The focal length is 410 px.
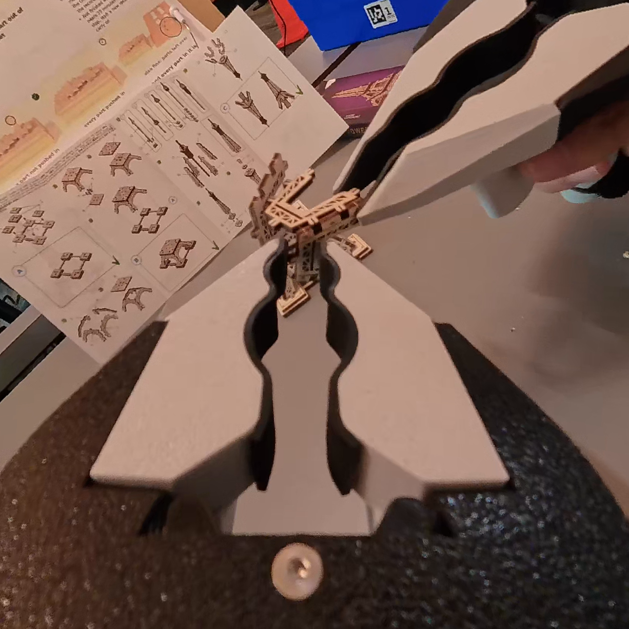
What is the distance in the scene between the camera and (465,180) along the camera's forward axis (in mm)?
130

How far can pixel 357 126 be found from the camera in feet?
1.30

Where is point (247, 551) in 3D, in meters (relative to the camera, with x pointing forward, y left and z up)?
(0.054, 0.009, -0.029)

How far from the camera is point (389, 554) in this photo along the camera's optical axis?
0.178ft

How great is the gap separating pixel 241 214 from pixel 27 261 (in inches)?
7.58

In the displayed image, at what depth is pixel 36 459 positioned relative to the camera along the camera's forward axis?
2.63 inches

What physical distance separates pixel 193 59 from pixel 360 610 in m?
0.47

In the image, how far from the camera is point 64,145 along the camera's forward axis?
1.262 ft

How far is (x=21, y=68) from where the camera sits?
0.37m

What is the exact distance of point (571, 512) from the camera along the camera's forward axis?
6.4 centimetres

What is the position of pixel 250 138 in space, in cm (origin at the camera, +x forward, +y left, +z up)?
(41.2, 6.8, 18.5)

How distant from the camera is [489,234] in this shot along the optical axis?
26.4 cm

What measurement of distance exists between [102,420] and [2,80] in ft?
1.50

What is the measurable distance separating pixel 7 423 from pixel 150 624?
0.49 metres

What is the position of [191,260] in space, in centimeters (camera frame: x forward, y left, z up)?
(40.7, 12.5, 5.7)

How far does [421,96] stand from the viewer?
141mm
